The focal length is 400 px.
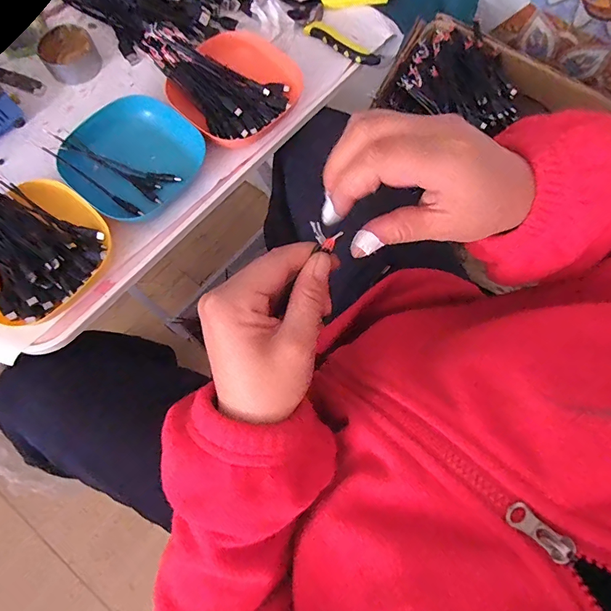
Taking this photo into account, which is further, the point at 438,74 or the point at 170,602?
the point at 438,74

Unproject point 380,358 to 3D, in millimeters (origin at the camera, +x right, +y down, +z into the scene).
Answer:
(55, 39, 290)

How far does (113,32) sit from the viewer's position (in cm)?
50.4

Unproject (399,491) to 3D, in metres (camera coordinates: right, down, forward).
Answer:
(0.048, 0.095, 0.205)

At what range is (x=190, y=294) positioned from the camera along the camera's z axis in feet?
3.140

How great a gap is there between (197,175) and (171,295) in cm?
53.4

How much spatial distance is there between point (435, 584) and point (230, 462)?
0.363ft

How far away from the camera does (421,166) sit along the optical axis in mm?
204

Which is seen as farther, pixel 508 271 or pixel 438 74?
pixel 438 74

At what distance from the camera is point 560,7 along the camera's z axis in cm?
60.0

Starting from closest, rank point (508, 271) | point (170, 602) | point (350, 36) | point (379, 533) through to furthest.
point (379, 533), point (170, 602), point (508, 271), point (350, 36)

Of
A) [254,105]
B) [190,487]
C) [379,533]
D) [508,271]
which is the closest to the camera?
[379,533]

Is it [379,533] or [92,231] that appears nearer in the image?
[379,533]

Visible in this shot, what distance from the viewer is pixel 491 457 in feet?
0.639

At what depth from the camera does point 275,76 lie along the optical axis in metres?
0.473

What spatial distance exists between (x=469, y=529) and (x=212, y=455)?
131mm

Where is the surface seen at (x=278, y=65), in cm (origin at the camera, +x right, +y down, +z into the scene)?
(-3.2, -28.3, 47.1)

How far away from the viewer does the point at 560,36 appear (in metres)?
0.629

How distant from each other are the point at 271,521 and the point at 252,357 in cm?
9.2

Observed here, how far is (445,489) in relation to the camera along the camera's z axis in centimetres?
19.5

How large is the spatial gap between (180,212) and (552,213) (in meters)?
0.349

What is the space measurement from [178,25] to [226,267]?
1.504ft

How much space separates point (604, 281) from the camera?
26.4 centimetres
